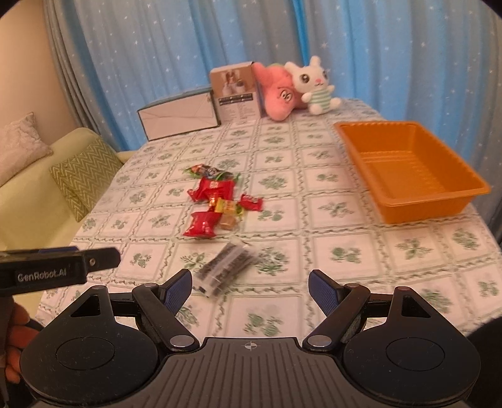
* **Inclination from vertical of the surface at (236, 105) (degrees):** 2
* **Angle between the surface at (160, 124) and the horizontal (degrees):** 86
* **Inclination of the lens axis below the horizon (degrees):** 39
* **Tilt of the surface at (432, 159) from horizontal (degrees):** 77
